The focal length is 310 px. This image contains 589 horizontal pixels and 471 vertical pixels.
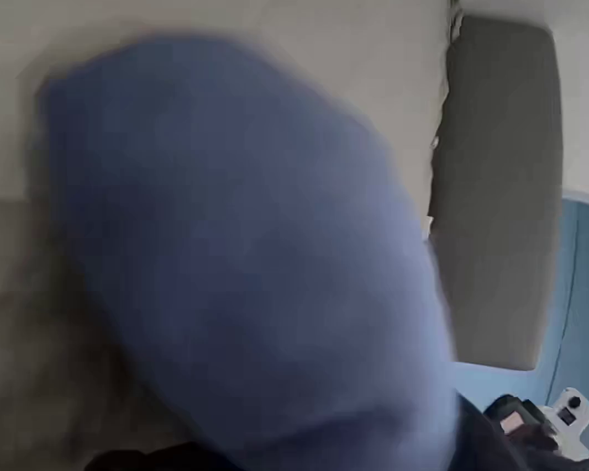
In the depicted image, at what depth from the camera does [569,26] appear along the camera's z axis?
2.700ft

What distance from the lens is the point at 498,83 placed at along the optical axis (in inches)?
37.79

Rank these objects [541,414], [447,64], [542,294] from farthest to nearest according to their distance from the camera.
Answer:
[447,64] → [542,294] → [541,414]

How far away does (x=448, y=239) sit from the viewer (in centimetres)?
94.5

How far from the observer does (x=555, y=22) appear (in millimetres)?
855

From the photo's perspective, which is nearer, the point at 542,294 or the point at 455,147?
the point at 542,294

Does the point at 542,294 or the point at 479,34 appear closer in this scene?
the point at 542,294

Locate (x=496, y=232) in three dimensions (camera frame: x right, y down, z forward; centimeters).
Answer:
(65.8, -0.4, 88.5)

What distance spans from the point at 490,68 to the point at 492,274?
84.7cm

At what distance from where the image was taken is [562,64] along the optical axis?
0.91m

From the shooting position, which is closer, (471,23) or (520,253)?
(520,253)

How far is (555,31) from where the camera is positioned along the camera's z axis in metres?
0.90

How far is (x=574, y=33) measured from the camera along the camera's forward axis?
840 millimetres

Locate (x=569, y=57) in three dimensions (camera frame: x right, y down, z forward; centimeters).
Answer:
(123.3, -85.0, 90.1)

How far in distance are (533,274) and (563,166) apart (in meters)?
0.49

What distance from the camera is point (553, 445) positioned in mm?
181

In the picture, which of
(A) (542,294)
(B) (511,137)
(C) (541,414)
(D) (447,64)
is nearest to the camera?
(C) (541,414)

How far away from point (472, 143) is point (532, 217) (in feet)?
1.14

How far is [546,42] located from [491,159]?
0.73 metres

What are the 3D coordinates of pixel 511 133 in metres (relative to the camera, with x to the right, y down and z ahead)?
(0.777, -0.376, 0.911)

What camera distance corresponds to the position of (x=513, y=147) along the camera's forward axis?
0.90 m

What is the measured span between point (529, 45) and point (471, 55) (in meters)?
0.30

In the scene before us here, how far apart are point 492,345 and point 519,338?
9.8 cm
